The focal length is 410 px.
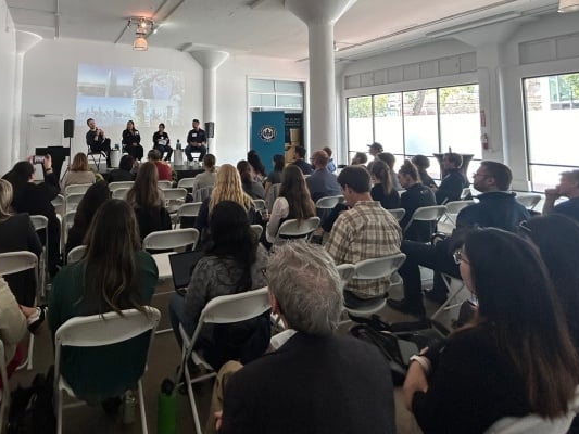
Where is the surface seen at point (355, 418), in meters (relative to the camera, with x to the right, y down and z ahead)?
(0.16, 0.48, 0.98)

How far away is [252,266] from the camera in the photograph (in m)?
2.12

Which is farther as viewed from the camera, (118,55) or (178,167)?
(118,55)

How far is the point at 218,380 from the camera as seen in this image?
1489 mm

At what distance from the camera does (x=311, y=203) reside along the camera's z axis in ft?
13.7

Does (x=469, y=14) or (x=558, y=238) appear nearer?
(x=558, y=238)

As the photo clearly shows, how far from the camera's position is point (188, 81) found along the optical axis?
13702 mm

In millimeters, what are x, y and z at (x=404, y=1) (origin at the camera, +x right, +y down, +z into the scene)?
(2495, -4674, 8844)

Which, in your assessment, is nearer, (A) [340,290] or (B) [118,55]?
(A) [340,290]

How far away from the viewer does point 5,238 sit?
2978 mm

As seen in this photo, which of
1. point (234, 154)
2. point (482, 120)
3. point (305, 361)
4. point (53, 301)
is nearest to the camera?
point (305, 361)

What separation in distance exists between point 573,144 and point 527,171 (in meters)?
1.16

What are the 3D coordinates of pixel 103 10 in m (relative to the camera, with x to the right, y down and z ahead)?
(-4.22, -4.70, 9.31)

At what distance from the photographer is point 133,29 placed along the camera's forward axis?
10.9 m

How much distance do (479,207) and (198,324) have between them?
272cm

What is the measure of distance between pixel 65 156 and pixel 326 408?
11.9 m

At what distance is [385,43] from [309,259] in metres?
12.8

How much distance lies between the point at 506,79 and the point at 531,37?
1068 mm

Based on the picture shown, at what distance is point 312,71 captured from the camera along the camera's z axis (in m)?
8.98

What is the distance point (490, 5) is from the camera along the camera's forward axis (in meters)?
8.89

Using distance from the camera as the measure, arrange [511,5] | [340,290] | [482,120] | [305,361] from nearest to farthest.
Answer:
[305,361] < [340,290] < [511,5] < [482,120]

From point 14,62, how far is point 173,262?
36.8ft

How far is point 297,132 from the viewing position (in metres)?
15.6
